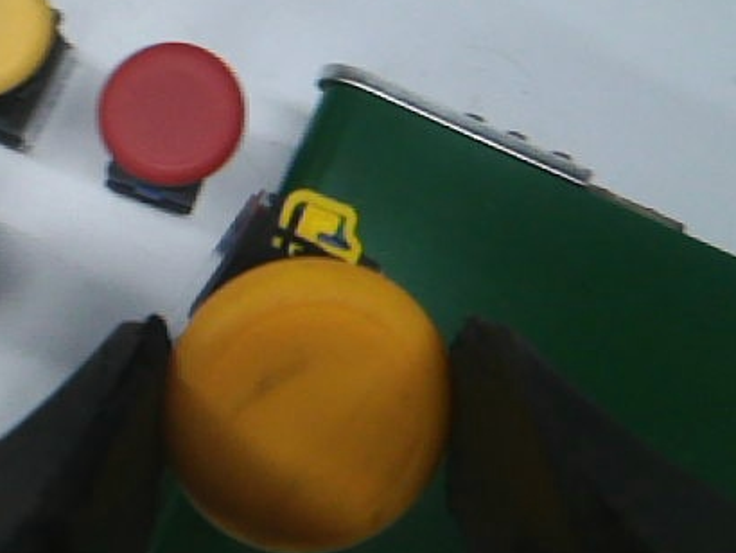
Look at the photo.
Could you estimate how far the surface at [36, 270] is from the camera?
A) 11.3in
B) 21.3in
A
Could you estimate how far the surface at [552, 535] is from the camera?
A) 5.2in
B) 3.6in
B
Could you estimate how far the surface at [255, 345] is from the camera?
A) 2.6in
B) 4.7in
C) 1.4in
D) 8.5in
B
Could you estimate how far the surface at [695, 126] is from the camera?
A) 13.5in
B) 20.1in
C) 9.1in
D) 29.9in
A
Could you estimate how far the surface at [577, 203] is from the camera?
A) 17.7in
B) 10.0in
B
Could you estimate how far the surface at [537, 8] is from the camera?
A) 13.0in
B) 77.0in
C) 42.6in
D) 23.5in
A
